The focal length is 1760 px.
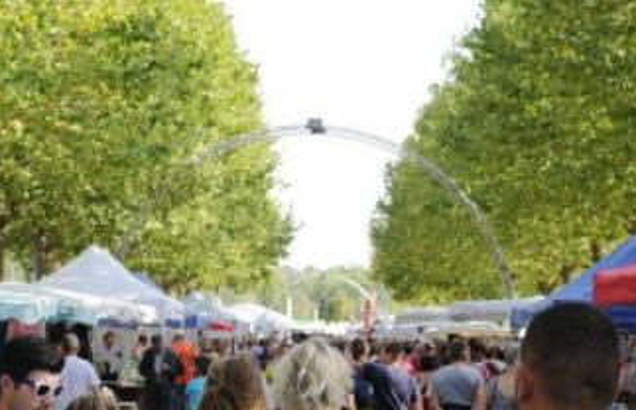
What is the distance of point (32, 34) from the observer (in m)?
26.1

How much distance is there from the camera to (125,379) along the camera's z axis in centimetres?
3404

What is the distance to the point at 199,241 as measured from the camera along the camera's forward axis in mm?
62012

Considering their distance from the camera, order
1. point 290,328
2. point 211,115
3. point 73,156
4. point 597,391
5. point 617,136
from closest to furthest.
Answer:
point 597,391 → point 617,136 → point 73,156 → point 211,115 → point 290,328

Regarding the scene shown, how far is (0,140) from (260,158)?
41232 millimetres

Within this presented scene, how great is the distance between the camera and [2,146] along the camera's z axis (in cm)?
3256

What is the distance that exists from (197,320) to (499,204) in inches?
318

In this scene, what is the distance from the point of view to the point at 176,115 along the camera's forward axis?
121 ft

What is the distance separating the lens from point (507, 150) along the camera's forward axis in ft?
120

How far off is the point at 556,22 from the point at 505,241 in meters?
28.5

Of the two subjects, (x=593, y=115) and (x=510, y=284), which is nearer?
(x=593, y=115)

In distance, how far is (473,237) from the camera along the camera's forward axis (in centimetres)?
6383

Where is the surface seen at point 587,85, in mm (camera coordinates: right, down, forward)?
(4079, -1800, 26861)

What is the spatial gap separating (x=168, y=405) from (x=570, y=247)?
31864mm

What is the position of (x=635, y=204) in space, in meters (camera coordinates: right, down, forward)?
(5.84, -0.01, 32.68)

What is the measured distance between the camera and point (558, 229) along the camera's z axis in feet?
149

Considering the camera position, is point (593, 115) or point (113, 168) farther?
point (113, 168)

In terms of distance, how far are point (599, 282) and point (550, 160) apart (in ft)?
68.0

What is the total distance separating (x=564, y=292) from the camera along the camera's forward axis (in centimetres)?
2041

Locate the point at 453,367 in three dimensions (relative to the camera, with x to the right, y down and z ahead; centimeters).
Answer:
(130, 155, 1686)

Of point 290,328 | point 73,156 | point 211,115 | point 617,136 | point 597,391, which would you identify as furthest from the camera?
point 290,328

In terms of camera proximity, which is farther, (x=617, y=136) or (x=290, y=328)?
(x=290, y=328)

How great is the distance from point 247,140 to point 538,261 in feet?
52.5
